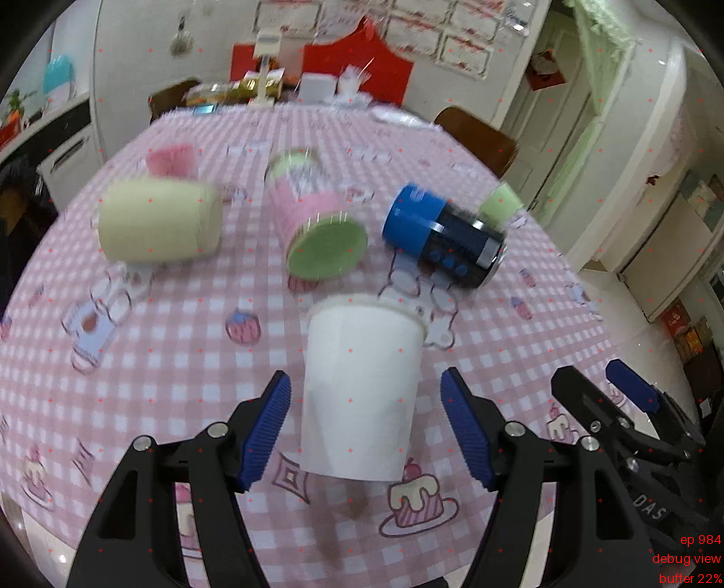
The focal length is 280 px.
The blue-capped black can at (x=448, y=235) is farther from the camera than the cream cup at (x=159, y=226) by 6.7 cm.
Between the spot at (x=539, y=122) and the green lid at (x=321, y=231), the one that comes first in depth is the green lid at (x=321, y=231).
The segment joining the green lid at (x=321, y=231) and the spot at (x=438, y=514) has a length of 20.9 cm.
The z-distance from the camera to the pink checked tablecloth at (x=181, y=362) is 16.2 cm.
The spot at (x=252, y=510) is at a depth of 11.8 cm.
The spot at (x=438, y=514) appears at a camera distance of 13.6 cm.
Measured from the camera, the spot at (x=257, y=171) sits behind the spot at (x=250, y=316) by 13.7 cm.
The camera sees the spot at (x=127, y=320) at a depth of 16.6 cm.
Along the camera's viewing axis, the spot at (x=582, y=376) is 9.9 cm out.
